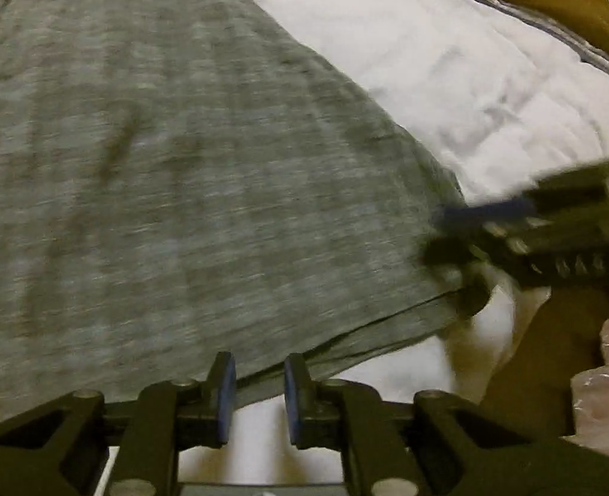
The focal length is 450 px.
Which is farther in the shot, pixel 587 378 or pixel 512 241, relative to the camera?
pixel 587 378

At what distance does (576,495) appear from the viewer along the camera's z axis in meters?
0.052

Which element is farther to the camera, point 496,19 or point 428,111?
point 496,19

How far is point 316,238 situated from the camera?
21.6 centimetres

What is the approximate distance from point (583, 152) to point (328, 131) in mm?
292

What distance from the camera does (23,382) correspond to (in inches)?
5.85

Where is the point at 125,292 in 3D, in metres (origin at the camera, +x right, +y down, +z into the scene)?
(-0.073, 0.018, 0.173)

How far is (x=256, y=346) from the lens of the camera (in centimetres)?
18.7

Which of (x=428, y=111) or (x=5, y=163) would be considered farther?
(x=428, y=111)

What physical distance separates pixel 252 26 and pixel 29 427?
256 millimetres

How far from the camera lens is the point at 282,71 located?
24.6 cm

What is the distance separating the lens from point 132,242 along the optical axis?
17.9 cm

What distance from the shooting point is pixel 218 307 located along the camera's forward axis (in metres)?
0.187

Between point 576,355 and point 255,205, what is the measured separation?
1046mm

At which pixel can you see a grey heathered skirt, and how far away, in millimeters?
(152, 160), 194 millimeters

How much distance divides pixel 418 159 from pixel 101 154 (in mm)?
169

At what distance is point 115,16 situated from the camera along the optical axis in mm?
220

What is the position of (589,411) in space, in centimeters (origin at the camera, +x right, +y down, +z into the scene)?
(66.8, 36.6, 82.8)
